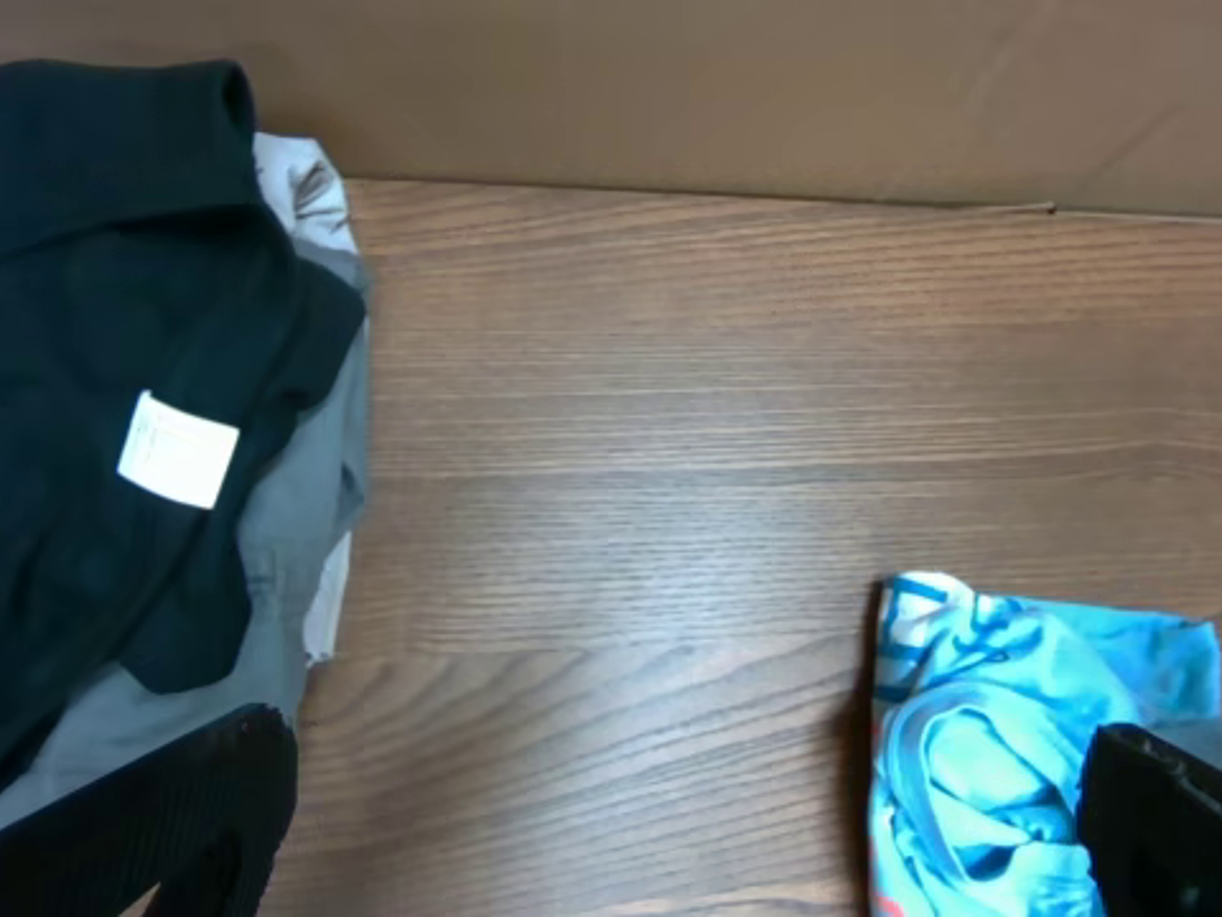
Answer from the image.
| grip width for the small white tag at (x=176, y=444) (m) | 0.031 |
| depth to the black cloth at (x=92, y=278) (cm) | 25.4 |
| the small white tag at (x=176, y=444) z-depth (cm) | 24.7 |
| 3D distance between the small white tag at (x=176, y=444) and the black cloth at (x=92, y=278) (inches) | 2.4 |
